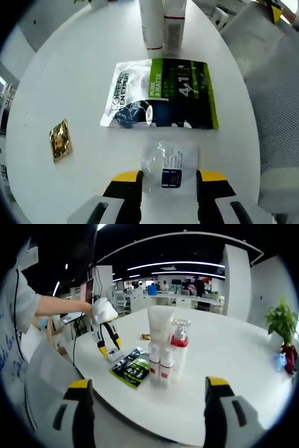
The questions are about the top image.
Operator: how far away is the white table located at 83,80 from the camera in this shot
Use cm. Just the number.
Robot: 19.8
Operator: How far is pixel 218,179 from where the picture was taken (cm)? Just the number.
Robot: 7.0
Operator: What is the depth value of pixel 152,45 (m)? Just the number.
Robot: 0.151
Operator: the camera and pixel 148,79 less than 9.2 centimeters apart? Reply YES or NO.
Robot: NO
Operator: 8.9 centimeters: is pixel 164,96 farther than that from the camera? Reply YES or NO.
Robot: YES
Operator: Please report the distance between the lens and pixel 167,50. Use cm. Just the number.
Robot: 16.9
